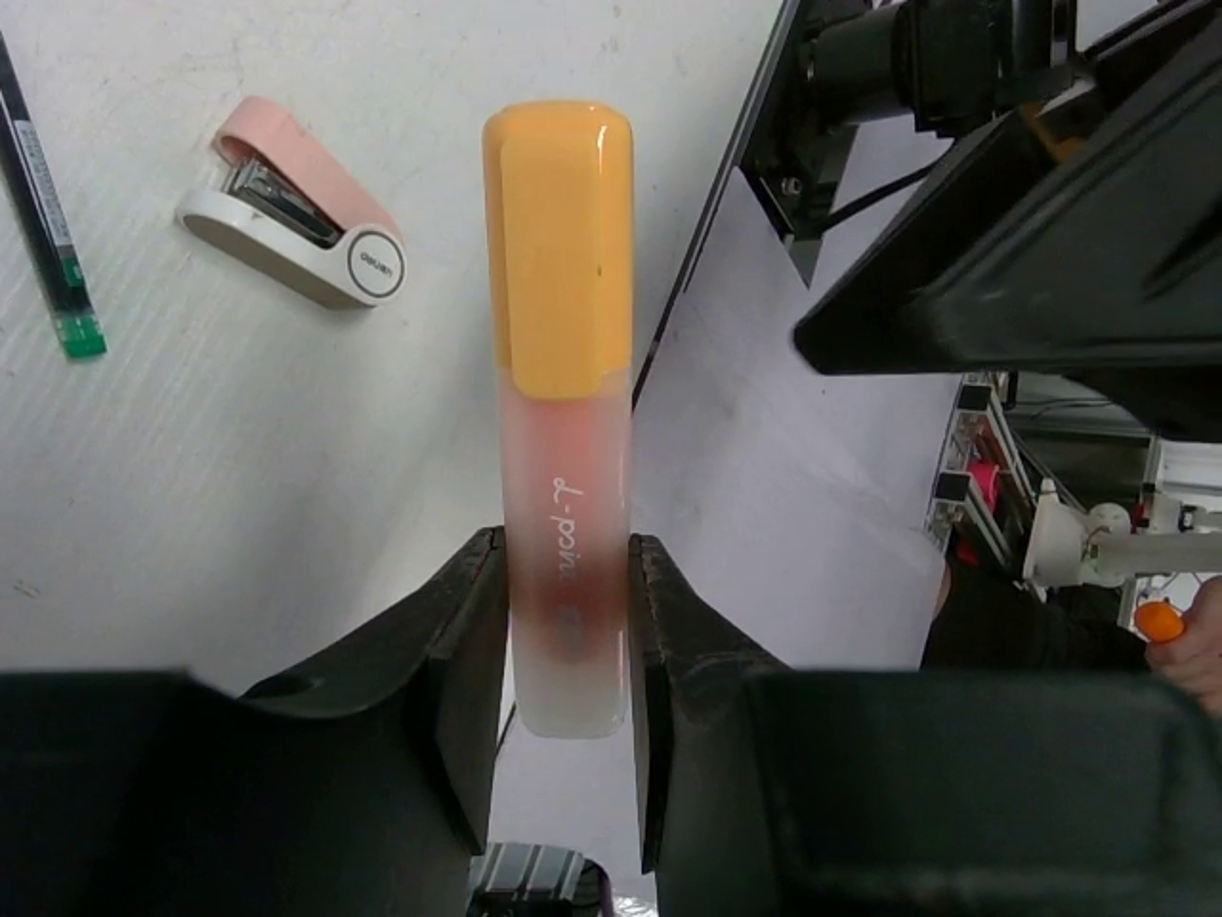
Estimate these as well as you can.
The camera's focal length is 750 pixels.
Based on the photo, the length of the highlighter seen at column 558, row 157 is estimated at 12 cm.
